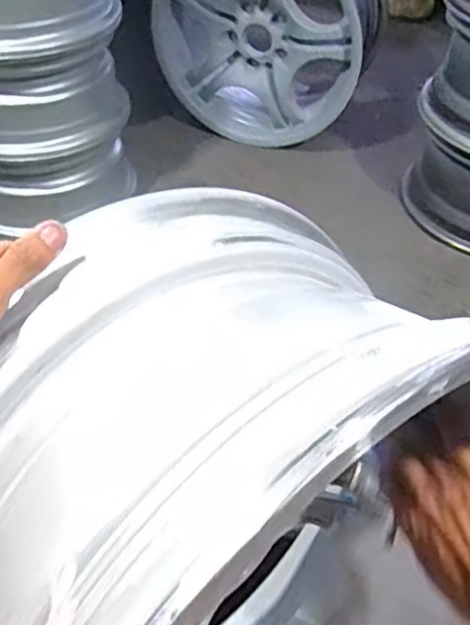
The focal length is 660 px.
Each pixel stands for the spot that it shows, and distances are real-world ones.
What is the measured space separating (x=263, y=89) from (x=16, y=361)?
1.217m

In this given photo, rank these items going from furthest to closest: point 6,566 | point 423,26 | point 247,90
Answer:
point 423,26, point 247,90, point 6,566

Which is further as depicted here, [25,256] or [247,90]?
[247,90]

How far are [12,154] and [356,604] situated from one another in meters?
0.981

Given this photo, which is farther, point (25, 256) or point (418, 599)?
point (418, 599)

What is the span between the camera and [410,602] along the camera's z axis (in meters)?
0.576

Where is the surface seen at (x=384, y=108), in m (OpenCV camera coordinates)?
(0.353, -0.483, 1.537)

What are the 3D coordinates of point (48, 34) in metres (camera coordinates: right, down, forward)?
(-0.317, -0.472, 1.086)

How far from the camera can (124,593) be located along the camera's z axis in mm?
230

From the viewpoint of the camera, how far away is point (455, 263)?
1.227 m

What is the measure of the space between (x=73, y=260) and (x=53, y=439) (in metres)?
0.109

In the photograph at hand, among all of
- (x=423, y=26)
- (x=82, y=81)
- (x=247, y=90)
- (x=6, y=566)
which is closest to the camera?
(x=6, y=566)

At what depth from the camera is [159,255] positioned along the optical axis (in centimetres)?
38.8

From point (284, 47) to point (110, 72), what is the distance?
39.3 cm

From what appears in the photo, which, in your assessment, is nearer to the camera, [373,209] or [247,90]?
[373,209]

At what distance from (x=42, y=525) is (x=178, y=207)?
0.209 m

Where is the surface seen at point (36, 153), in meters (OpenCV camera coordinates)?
(-0.373, -0.300, 1.214)

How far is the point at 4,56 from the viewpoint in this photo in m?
1.091

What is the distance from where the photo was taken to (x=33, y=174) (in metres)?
1.249

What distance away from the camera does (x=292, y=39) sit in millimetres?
1332

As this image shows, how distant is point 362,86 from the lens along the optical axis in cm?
174.1

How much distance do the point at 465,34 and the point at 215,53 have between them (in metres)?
0.559

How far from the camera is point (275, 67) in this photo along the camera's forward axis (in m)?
1.386
